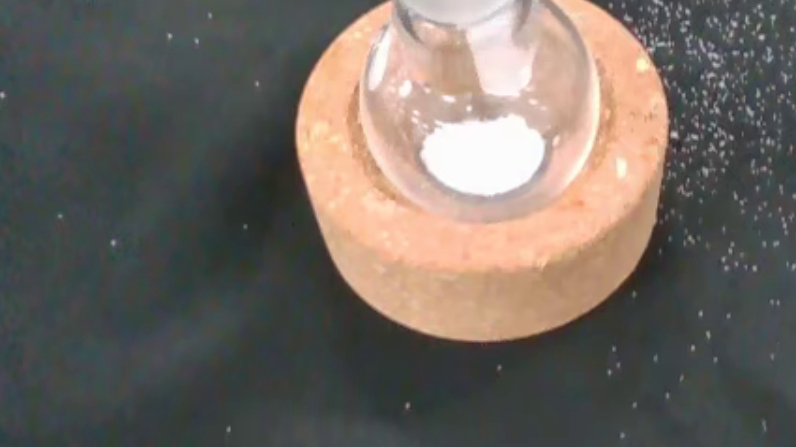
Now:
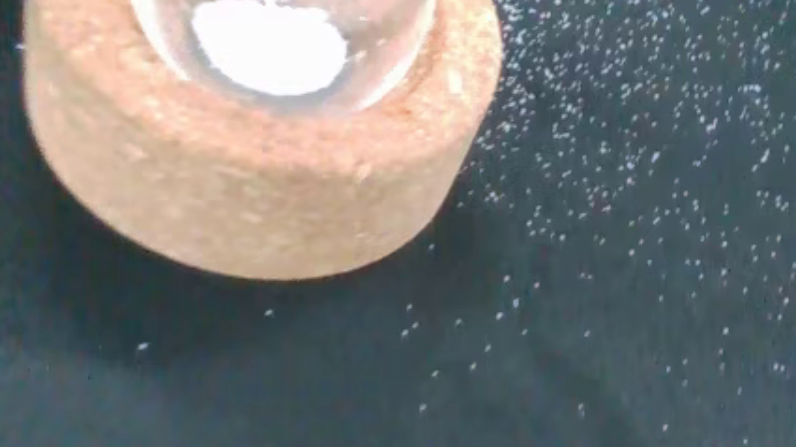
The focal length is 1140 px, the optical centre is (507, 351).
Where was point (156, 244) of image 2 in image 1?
[413, 325]
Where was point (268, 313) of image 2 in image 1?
[499, 367]
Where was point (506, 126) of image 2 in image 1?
[705, 170]
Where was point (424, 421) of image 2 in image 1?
[624, 446]
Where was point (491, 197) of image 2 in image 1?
[689, 240]
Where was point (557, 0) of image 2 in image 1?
[761, 36]
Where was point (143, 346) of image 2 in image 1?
[407, 406]
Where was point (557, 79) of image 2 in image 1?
[757, 115]
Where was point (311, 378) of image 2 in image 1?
[532, 418]
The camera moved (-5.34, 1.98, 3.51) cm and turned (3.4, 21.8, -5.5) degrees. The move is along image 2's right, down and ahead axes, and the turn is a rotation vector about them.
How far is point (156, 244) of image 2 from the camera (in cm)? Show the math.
Same point in image 1: (413, 325)
Lens distortion: small
Corrected for the turn = (413, 325) rotated by (-3.4, -21.8, 5.5) degrees = (-61, 362)
Shift in x = -61 - 156 = -217 px
Pixels from centre = -61 - 507 = -568 px
Depth = (focal length * move right - pixels from centre * move ahead) / shift = (1140 * (-5.34) - (-568) * 3.51) / (-217) = (-6087.6 - (-1993.68)) / (-217) = -4093.92 / (-217) = 18.9 cm
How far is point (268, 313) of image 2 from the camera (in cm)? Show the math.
Same point in image 1: (499, 367)
Lens distortion: small
Corrected for the turn = (499, 367) rotated by (-3.4, -21.8, 5.5) degrees = (36, 416)
Shift in x = 36 - 268 = -232 px
Pixels from centre = 36 - 507 = -471 px
Depth = (focal length * move right - pixels from centre * move ahead) / shift = (1140 * (-5.34) - (-471) * 3.51) / (-232) = (-6087.6 - (-1653.21)) / (-232) = -4434.39 / (-232) = 19.1 cm
